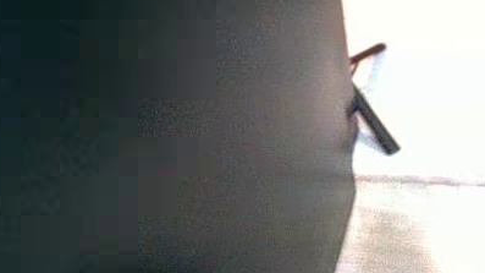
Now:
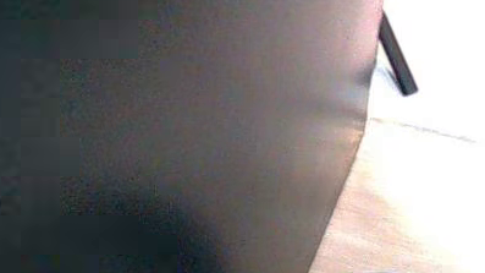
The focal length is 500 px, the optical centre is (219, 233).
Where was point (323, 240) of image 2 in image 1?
out of view
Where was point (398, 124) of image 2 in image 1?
[387, 180]
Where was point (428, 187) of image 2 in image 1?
[422, 231]
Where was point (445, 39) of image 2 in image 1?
[418, 102]
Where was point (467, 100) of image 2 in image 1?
[446, 150]
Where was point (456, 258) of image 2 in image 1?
out of view
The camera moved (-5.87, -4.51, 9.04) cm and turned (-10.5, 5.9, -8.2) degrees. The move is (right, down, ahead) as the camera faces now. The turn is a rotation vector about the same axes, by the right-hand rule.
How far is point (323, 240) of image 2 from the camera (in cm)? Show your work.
Same point in image 1: out of view, so can't triangulate
Depth by eye ≈ 73.7 cm
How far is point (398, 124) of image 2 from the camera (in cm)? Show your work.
Same point in image 1: (387, 180)
Lens distortion: small
Corrected for the turn = (387, 180) rotated by (10.5, -5.9, 8.2) degrees = (348, 109)
Parallax in x = 348 - 398 = -50 px
Pixels from centre = 348 - 219 = 129 px
Depth = (focal length · move right - pixels from centre · move ahead) / parallax = (500 · (-5.87) - 129 · 9.04) / (-50) = (-2935 - 1166.16) / (-50) = -4101.16 / (-50) = 82.0 cm
